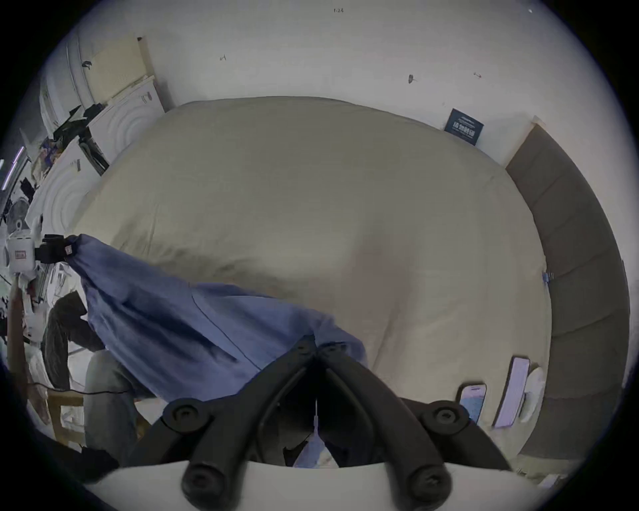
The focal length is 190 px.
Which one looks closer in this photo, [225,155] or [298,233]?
[298,233]

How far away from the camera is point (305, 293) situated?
0.288m

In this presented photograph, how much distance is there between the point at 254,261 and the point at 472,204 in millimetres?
543

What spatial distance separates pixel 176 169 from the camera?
0.435 metres

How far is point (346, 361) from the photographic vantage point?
0.077m

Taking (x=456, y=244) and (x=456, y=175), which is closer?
(x=456, y=244)

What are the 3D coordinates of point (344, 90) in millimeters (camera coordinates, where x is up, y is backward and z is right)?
(764, -649, 114)

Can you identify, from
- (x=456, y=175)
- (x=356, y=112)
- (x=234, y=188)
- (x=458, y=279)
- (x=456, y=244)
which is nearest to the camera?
(x=458, y=279)

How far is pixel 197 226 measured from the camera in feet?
1.116

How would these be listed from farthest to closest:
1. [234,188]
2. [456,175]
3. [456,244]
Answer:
[456,175]
[234,188]
[456,244]

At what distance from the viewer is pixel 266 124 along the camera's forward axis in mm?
536

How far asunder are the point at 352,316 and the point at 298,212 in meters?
0.212

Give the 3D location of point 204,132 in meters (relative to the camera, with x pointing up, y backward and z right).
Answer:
(0.475, -0.538, -0.445)

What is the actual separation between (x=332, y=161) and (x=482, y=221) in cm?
41.3

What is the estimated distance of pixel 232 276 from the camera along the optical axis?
0.973 feet

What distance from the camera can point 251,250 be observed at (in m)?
0.318

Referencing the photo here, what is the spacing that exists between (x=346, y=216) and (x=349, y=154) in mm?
216

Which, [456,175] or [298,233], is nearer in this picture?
[298,233]

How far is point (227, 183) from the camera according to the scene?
0.394 m

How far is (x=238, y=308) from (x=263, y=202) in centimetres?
25.0

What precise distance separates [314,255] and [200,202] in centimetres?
29.9

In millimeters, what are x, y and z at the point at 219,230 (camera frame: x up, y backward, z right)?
(50, -336, -197)

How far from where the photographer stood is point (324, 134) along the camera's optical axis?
49.7 centimetres
